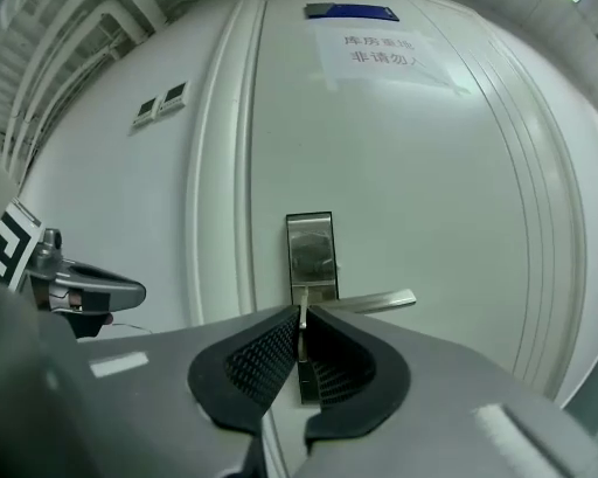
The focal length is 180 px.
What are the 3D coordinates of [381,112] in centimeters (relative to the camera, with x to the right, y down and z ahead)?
(14.4, -22.1, 24.7)

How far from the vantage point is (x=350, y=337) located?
0.236 ft

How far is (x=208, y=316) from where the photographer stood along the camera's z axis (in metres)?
0.259

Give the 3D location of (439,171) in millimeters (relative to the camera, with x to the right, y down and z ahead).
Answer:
(236, -111, 233)

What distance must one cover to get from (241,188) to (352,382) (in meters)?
0.281

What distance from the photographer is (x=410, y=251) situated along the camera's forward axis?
0.238 m

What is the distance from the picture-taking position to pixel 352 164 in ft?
0.828

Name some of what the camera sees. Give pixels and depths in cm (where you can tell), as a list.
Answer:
- key [301,310]
- lock plate [312,250]: 24.8 cm

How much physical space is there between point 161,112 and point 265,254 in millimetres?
441

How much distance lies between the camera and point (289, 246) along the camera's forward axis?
25.5 centimetres

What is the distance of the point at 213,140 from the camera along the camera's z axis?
272 millimetres

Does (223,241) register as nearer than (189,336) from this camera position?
No

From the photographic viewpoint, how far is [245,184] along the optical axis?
27.5 cm

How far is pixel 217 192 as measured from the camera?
0.271 metres

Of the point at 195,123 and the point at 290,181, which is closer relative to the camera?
the point at 290,181

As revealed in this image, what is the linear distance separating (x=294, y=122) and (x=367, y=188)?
0.168 m

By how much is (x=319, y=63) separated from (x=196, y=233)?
40.6cm
